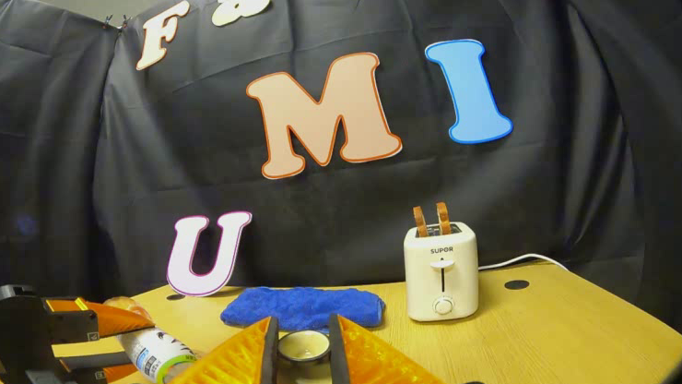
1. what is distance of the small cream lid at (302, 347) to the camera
Around 12.4 centimeters
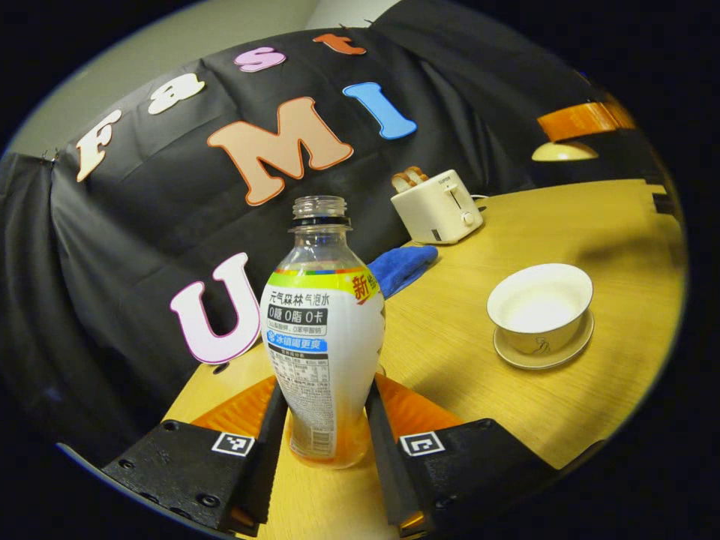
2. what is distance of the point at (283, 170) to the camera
Around 59.1 centimeters
